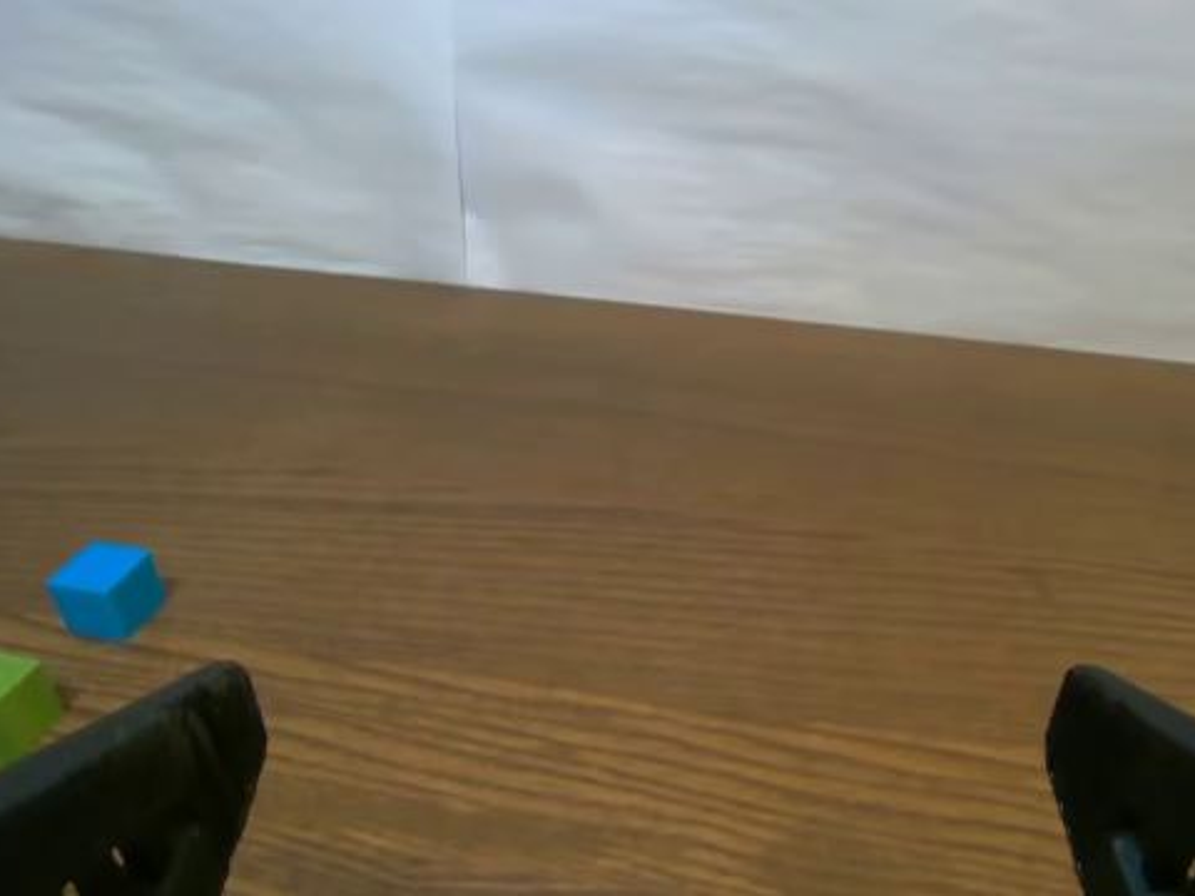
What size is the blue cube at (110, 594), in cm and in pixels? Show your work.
Physical size ≈ 4.2 cm
Endpoints: (85, 545), (131, 636)
Size in the image = √((131 − 85)² + (636 − 545)²) = 102 px
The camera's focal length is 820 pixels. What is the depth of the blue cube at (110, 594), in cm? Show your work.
Depth = focal length × physical size ÷ size in the image = 820 × 4.2 ÷ 102 = 33.8 cm
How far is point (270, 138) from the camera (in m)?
0.610
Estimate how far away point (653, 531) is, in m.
0.402
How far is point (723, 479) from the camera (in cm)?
44.3
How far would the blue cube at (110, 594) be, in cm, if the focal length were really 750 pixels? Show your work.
Depth = focal length × physical size ÷ size in the image = 750 × 4.2 ÷ 102 = 30.9 cm
